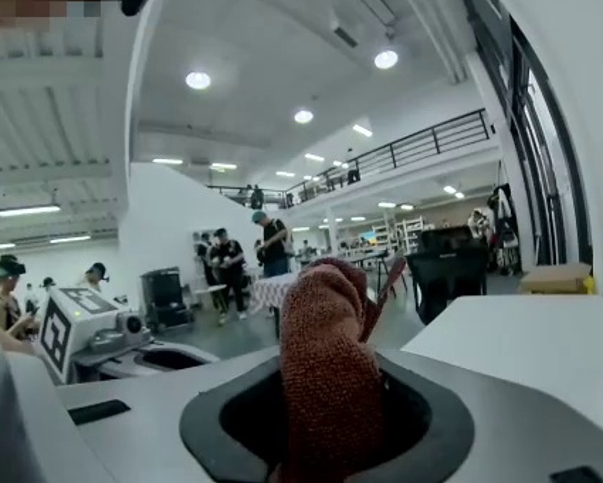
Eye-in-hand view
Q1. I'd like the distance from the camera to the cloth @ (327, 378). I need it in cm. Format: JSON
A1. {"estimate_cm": 6}

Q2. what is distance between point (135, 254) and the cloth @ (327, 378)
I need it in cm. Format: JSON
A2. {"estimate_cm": 512}

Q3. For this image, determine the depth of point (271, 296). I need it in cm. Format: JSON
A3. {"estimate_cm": 221}

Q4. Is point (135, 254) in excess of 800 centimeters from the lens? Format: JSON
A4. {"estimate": false}

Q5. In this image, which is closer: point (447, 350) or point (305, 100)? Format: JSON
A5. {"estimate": "point (447, 350)"}

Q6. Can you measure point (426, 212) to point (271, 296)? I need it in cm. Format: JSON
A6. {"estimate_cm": 503}

